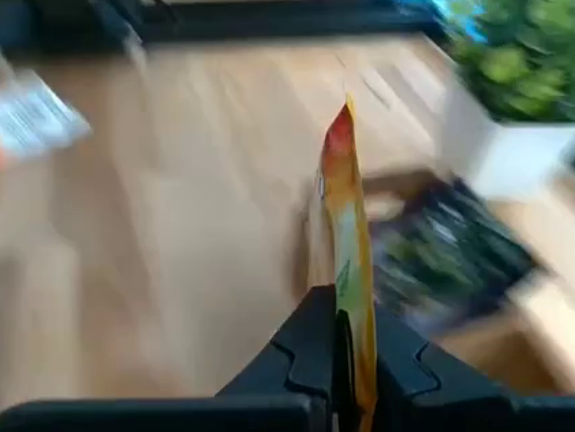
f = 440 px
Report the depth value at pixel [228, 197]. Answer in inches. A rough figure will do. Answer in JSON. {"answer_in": 12}
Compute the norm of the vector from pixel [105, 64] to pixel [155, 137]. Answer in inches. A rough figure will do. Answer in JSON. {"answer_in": 5}
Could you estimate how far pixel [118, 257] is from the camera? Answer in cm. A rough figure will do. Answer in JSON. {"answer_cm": 25}
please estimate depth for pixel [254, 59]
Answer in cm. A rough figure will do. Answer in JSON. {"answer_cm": 43}
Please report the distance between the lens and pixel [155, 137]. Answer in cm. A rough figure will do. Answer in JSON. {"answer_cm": 33}
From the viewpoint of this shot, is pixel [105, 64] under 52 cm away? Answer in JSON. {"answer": true}
